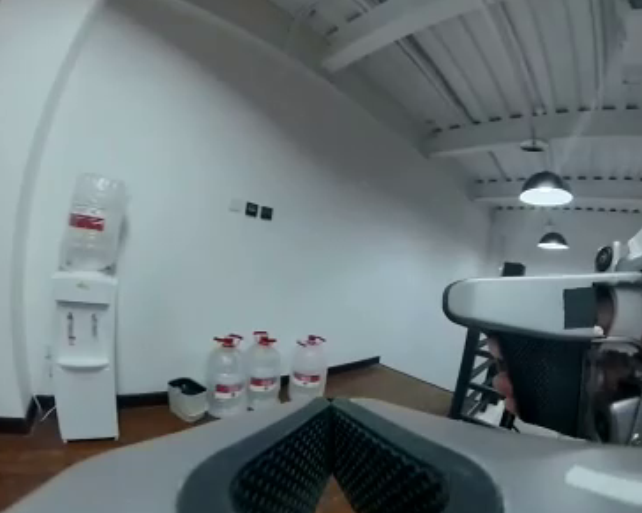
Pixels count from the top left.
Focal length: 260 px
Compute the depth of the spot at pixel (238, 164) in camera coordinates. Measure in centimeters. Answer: 171.6
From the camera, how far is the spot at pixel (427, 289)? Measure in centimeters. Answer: 352.6
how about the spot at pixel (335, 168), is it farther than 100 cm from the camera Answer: Yes.
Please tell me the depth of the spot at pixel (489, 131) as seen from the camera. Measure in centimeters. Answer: 259.4
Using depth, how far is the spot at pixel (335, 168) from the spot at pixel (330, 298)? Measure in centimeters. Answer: 115.7
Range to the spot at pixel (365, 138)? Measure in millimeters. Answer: 2482
